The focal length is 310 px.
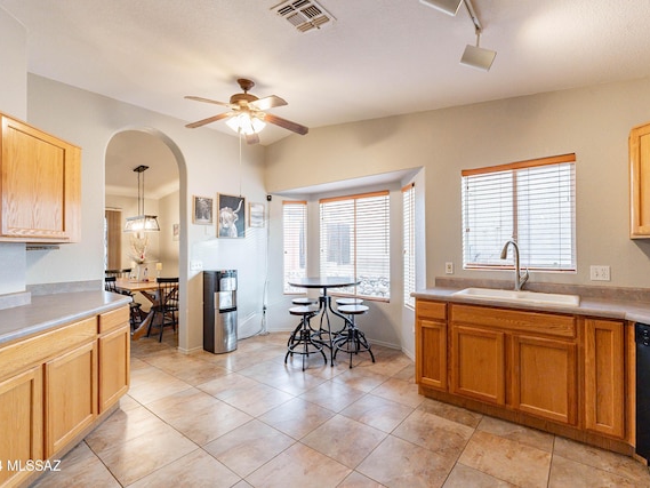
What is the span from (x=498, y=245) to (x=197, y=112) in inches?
141

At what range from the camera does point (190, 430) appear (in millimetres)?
2287

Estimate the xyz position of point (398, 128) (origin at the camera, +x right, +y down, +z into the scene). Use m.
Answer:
(0.81, -1.28, 3.50)

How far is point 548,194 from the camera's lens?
2.75 metres

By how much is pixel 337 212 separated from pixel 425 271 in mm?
1819

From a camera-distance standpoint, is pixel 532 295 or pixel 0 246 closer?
pixel 0 246

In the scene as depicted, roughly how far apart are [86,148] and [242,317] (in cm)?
273

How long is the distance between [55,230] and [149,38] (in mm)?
1571

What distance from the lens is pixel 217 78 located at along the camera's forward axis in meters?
2.79

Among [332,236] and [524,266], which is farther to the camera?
[332,236]

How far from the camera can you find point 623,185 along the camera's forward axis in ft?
7.95

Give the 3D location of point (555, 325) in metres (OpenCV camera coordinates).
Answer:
(1.61, 0.56, 2.18)

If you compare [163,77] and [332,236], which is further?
[332,236]

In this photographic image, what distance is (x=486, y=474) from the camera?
1822mm

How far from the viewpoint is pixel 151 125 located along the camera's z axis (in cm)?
361

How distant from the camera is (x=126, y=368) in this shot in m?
2.61

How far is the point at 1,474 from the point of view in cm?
150

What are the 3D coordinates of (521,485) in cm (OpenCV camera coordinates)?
(109, 134, 174)

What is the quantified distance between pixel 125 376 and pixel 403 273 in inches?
122

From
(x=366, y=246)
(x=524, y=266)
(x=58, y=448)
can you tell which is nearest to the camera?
(x=58, y=448)

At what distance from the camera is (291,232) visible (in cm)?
503

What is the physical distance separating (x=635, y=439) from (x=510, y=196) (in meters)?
1.93

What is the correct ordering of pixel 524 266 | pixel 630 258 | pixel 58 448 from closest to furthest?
1. pixel 58 448
2. pixel 630 258
3. pixel 524 266
